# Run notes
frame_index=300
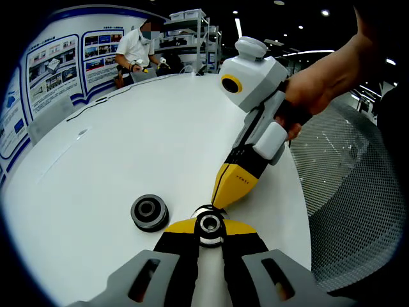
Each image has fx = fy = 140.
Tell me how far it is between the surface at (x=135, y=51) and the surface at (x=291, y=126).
167.5 centimetres.
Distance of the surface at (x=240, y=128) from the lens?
31.1 centimetres.
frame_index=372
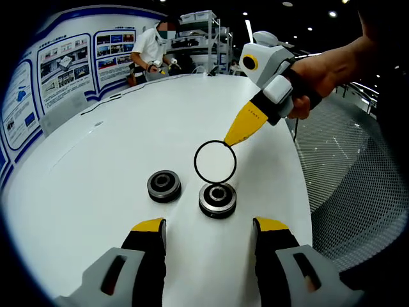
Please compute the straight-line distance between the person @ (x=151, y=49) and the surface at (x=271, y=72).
161.2 centimetres.
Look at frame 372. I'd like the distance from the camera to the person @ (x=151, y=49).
107.0 centimetres.
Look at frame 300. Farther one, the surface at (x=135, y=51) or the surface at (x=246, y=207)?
The surface at (x=135, y=51).
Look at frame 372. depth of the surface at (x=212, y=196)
14.1 centimetres.
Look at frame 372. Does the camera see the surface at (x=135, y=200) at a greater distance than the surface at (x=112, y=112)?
No.
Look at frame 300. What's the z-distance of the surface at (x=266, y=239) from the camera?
12.2 centimetres.
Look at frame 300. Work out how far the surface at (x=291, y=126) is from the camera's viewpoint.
13.8 centimetres.
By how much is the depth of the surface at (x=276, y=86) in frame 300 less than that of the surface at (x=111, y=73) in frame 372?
142.5 centimetres.
